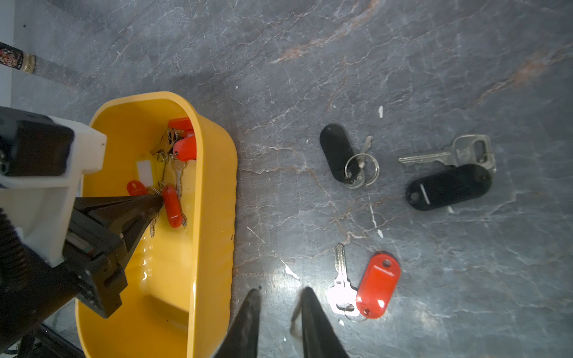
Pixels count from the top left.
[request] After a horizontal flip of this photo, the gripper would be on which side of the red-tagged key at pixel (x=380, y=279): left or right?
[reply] right
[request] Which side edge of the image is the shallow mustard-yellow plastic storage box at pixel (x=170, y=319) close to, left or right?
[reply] left
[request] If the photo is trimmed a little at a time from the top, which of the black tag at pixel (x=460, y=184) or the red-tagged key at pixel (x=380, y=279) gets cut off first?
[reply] the black tag
